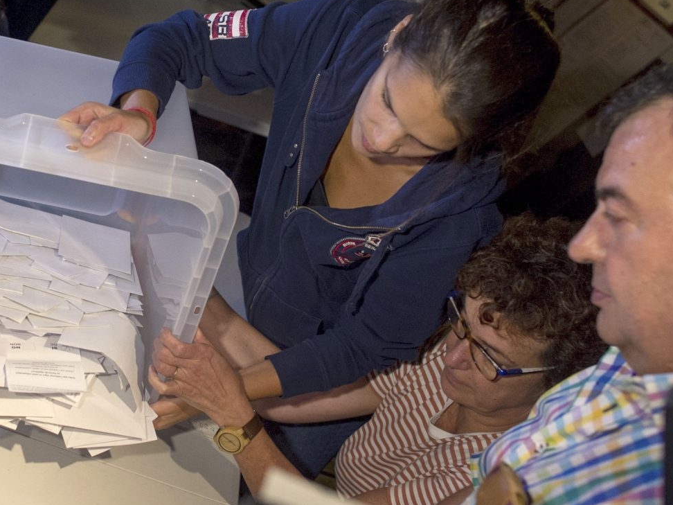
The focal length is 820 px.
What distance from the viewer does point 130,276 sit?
1.32m

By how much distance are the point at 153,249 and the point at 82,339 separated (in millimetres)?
234

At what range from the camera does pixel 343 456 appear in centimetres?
171

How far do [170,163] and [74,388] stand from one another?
38 cm

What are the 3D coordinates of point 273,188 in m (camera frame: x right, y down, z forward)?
(-0.12, -0.12, 1.51)

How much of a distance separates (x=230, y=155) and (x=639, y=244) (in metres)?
2.51

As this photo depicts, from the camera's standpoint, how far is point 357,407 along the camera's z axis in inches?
67.6

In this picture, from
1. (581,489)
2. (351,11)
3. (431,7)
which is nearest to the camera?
(581,489)

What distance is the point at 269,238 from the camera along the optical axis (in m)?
1.56

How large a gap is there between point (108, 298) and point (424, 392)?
2.06 ft

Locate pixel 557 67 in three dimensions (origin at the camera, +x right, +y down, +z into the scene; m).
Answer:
(0.32, -0.27, 1.23)

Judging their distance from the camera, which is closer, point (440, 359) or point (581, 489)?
point (581, 489)

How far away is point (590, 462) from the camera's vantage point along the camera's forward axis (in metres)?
0.86

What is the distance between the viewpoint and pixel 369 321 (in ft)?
4.64

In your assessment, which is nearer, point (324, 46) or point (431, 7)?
point (431, 7)

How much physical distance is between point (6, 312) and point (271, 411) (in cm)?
67

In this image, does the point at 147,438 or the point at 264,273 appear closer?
the point at 147,438

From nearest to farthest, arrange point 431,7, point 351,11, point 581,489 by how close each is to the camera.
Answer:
point 581,489, point 431,7, point 351,11

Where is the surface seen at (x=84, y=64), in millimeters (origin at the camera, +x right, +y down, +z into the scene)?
(-453, -338, 1450)

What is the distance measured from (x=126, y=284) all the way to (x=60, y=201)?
211mm

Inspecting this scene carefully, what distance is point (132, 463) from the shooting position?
1.35 metres

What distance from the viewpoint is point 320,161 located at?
144cm

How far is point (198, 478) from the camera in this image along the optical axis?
1.39 metres
